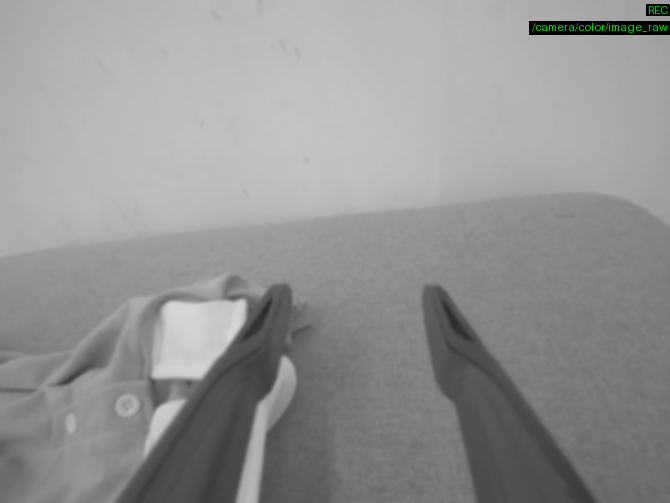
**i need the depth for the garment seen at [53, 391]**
9.3 inches

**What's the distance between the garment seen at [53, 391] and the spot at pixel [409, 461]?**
9.4 inches

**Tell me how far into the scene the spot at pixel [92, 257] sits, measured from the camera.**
19.9 inches

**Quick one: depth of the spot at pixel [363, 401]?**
9.1 inches

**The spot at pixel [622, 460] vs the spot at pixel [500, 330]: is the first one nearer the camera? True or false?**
true

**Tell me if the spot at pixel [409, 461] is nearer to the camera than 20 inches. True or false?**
true

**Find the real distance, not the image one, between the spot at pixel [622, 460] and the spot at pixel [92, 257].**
24.1 inches

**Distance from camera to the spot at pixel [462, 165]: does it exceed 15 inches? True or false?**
true

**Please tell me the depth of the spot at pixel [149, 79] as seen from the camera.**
21.0 inches

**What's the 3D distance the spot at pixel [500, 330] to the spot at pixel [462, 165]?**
14.2 inches

